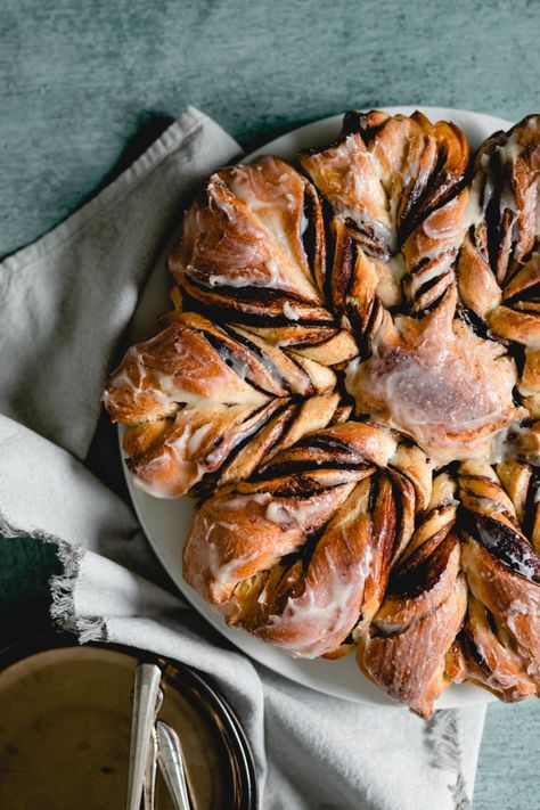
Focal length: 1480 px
distance from the braided bread arm located at (213, 403) to the twisted dough strand located at (418, 610) is roughly 5.7 inches
Relative to the camera, the braided bread arm located at (213, 403) sits at a depth of 29.3 inches.
The range from the camera to the twisted dough strand located at (418, 610) is 28.7 inches.
The range from the camera to the white ceramic plate located at (180, 513) is 31.1 inches.
A string stretched from the white ceramic plate located at (180, 513) to the spot at (361, 545) would measure 4.4 inches.
Between the spot at (76, 592) and the spot at (465, 556), the distance is 8.0 inches.
The spot at (361, 545) lies at roughly 28.6 inches from the camera.
